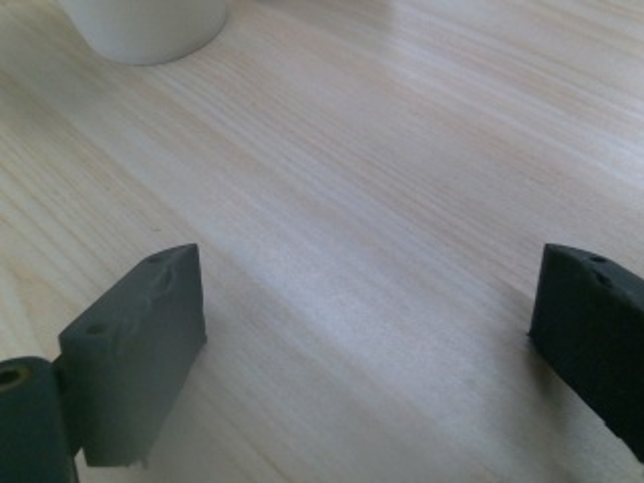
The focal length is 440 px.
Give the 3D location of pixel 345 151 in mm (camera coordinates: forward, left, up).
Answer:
(133, -7, 27)

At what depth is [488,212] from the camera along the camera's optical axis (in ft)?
0.394

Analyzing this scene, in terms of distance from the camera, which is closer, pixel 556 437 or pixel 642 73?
pixel 556 437

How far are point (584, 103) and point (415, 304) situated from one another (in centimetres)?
9.2

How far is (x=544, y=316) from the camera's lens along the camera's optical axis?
8.5 centimetres

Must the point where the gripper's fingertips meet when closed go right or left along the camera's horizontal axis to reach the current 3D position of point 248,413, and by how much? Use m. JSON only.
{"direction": "left", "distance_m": 0.027}

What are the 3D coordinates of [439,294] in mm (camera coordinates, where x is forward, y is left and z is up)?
(109, -29, -13)

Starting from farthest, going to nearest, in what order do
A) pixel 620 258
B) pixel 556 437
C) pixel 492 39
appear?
1. pixel 492 39
2. pixel 620 258
3. pixel 556 437

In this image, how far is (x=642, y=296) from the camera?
0.216 feet

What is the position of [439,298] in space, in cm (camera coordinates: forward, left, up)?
(10.8, -2.9, -1.4)

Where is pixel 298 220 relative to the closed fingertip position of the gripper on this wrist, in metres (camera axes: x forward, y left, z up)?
(0.009, 0.017, 0.012)

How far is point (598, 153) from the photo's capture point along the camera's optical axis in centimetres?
12.9

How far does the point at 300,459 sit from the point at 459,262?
0.061 m

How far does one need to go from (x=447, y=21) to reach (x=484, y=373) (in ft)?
0.425

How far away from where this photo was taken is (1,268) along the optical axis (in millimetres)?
116

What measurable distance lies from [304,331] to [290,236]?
0.027 meters

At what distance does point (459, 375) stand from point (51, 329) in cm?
9.8

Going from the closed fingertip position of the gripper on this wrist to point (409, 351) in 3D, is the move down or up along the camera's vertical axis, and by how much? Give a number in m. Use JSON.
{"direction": "down", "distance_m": 0.019}

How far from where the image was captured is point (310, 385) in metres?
0.099

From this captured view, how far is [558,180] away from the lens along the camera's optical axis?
125 millimetres

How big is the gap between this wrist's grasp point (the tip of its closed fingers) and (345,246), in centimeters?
0.8

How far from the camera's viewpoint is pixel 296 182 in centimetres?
12.7

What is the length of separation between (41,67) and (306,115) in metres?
0.099

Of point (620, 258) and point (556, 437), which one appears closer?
point (556, 437)

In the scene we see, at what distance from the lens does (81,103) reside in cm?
14.6

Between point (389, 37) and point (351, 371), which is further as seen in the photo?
point (389, 37)

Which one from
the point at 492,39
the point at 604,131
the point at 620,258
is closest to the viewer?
the point at 620,258
